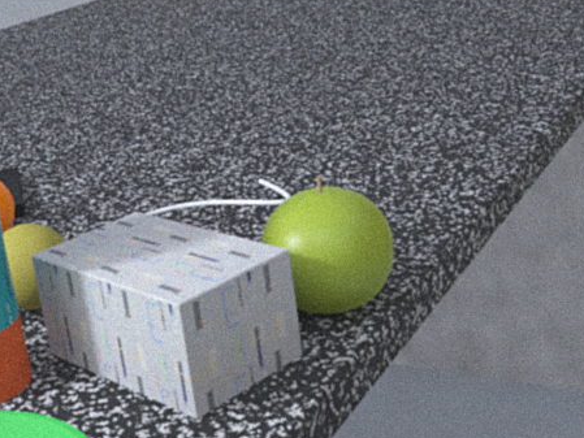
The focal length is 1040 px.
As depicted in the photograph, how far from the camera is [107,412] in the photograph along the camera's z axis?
55.1 centimetres

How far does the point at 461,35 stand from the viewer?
1.368 meters

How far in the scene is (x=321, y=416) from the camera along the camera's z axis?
0.545 m

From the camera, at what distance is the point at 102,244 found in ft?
1.978

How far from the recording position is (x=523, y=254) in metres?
2.068

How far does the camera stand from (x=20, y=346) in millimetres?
582

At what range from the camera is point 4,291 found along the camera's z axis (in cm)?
56.5

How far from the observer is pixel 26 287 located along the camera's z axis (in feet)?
2.160

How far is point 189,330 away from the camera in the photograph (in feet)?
1.706
